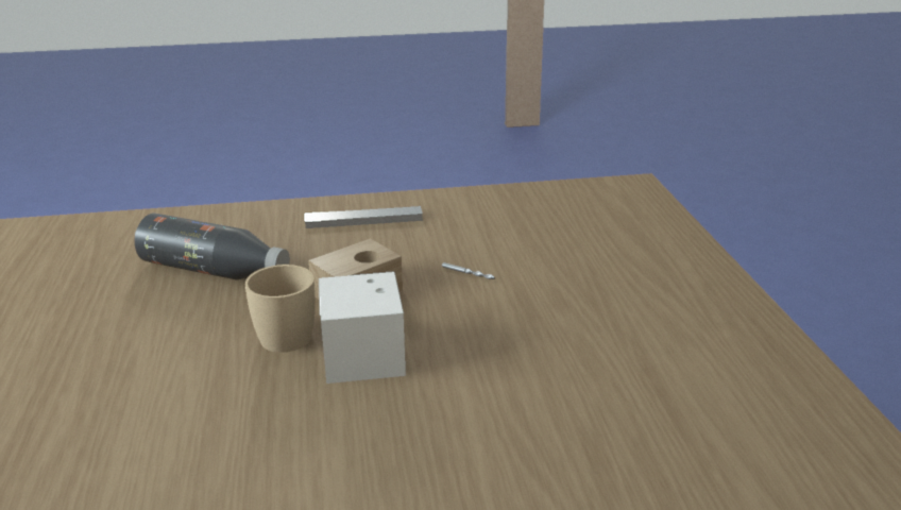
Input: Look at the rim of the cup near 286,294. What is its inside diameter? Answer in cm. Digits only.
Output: 6.1
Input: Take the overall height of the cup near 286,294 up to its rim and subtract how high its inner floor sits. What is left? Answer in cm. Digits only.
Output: 6.2
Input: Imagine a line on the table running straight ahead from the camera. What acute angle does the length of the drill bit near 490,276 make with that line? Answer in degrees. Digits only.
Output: 60
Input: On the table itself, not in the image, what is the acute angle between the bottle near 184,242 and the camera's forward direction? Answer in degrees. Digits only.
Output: 68
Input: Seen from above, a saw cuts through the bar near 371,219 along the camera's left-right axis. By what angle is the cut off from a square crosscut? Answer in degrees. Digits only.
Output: 82
